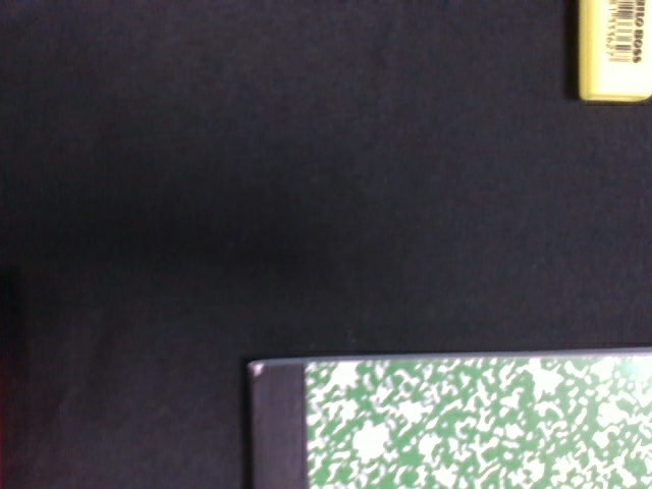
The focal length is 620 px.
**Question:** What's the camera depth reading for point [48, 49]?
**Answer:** About 212 mm from the camera.

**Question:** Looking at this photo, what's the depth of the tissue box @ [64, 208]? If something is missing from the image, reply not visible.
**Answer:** not visible

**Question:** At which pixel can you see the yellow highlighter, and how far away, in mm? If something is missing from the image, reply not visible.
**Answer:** [611, 49], 197 mm

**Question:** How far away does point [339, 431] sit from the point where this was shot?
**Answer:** It's about 201 mm away.

